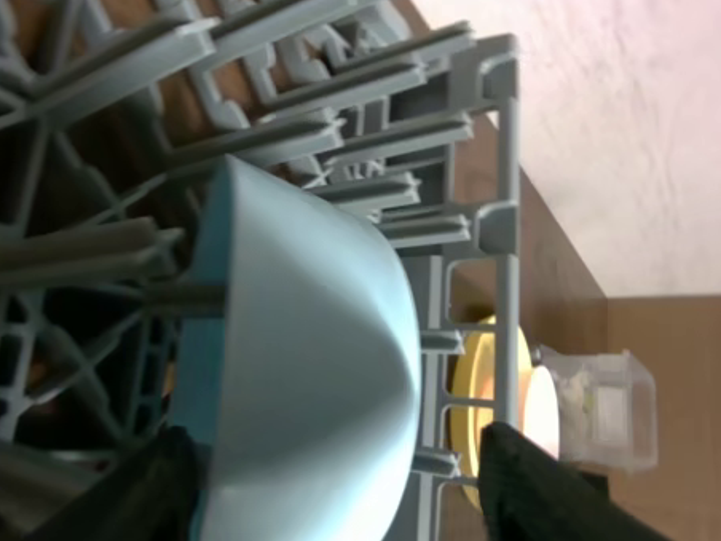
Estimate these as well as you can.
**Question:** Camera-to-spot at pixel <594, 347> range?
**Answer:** 99.6 centimeters

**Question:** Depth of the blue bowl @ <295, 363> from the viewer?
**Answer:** 9.7 centimeters

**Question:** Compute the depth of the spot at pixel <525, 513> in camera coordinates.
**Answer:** 7.6 centimeters

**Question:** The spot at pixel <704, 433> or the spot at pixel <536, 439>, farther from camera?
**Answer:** the spot at pixel <704, 433>

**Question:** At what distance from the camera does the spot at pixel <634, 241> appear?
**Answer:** 85.7 centimeters

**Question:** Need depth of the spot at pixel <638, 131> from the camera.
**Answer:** 58.1 centimeters

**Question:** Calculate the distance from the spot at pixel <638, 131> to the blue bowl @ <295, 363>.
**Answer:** 60.2 centimeters

